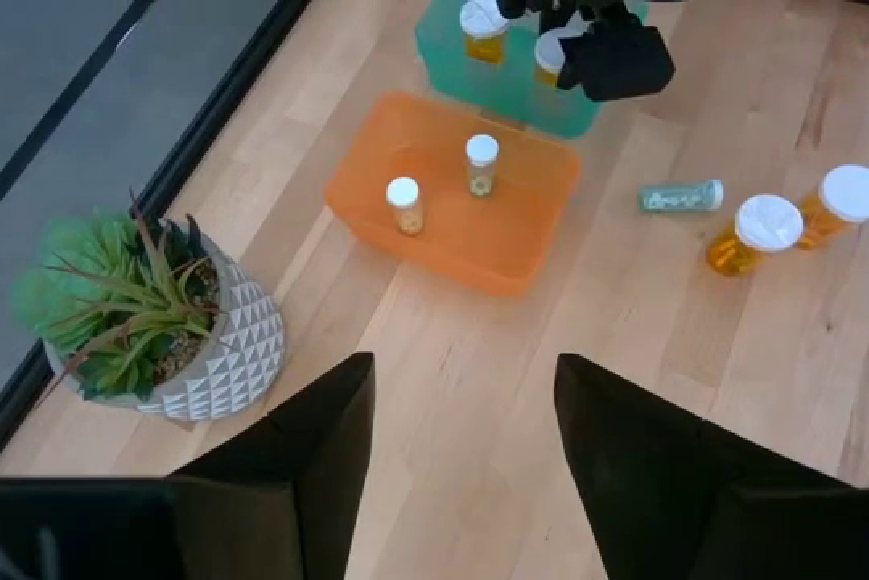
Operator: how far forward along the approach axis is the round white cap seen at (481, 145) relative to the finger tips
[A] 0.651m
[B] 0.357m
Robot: B
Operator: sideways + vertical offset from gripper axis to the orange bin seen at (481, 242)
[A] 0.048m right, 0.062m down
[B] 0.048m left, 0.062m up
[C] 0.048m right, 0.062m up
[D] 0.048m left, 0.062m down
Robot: A
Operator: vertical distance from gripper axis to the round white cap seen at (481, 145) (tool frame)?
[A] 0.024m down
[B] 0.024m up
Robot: B
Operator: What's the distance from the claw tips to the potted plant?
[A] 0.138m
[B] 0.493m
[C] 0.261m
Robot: C
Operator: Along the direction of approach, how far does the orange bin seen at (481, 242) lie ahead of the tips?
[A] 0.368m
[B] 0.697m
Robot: A
